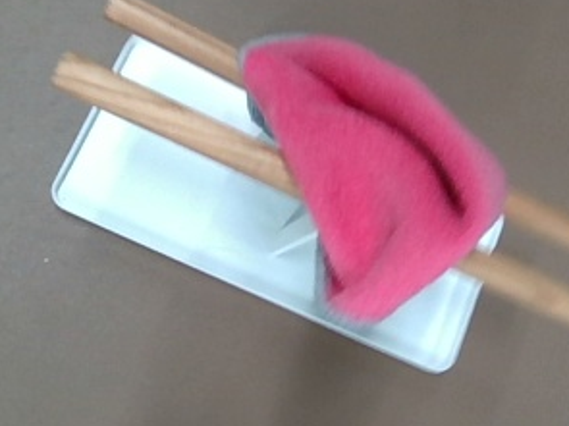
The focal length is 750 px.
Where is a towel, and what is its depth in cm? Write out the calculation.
Position in the image: (402, 189)
Edges: (340, 38), (431, 282)
Size in pixels = sqrt((431 - 340)^2 + (282 - 38)^2) = 260 px
Real size: about 9.9 cm
Depth = focal length * real size / size in pixels = 750 * 9.9 / 260 = 28.6 cm
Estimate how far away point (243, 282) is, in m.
0.398
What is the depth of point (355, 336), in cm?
41.3
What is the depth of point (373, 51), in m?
0.449
